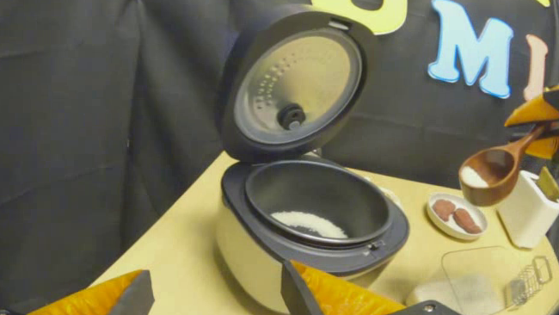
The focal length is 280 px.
The depth gap between point (338,195) and the farther point (80,259) is 227 mm.
Measured from the camera, point (451,120) is 858 mm away.
Between point (144,151) and point (238,52), the one closer to the camera is point (238,52).
Relative to the camera, point (401,236) sits at a depth of 333 mm.
The z-distance from the camera to point (283,40) is 309 mm.
